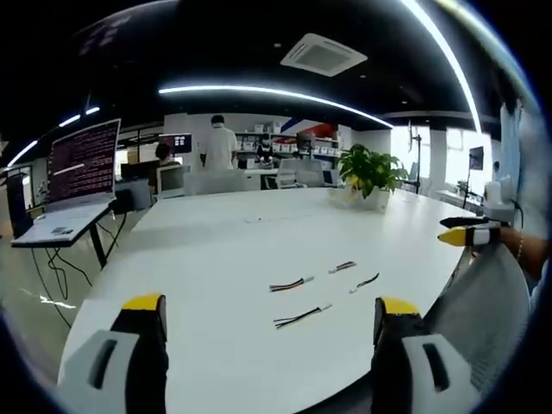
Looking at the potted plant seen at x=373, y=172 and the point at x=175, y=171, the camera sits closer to the potted plant seen at x=373, y=172.
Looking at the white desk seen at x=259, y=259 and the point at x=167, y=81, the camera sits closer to the white desk seen at x=259, y=259.
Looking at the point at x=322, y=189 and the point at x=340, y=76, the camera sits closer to the point at x=322, y=189.
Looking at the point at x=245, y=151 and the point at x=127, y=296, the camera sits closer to the point at x=127, y=296.
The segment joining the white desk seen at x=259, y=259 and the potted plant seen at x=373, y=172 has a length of 0.68 metres.
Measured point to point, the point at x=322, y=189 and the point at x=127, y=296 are 1.40 metres apart.
